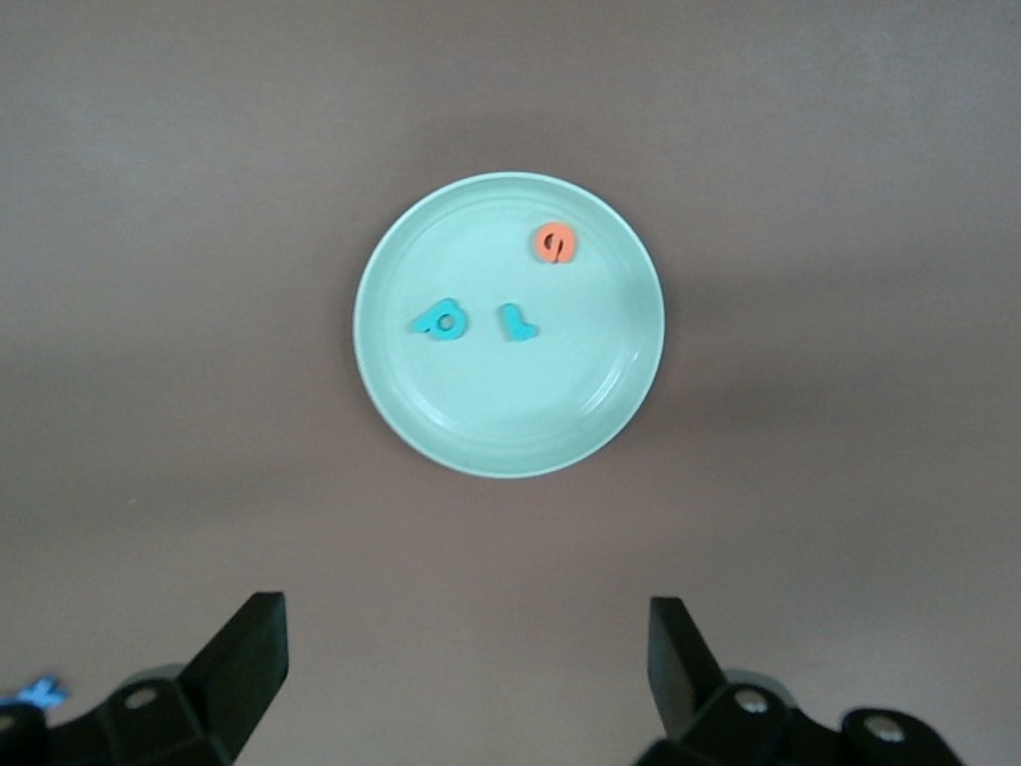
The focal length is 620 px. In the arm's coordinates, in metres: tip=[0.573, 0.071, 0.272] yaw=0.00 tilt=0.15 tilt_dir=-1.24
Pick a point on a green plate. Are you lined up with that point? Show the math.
Green plate: at (511, 414)
Going straight down, the gripper lands at: (474, 373)
Offset right in the picture ≈ 0.024 m
Offset up in the picture ≈ -0.030 m
Picture right, in the arm's axes = (cos(yaw), sin(yaw)) = (cos(0.00), sin(0.00)) = (1.000, 0.000)
Picture up, in the arm's axes = (-sin(yaw), cos(yaw)) = (0.000, 1.000)
Move = offset right · picture right + offset up · picture up = 0.024 · (1.000, 0.000) + (-0.030) · (0.000, 1.000) = (0.024, -0.030) m
New position = tip + move = (0.573, 0.071) + (0.024, -0.030) = (0.597, 0.041) m
Distance to move = √(0.024² + (-0.030)²) = 0.038 m
Lined up (within 0.02 m)? 0.038 ≥ 0.02, so no
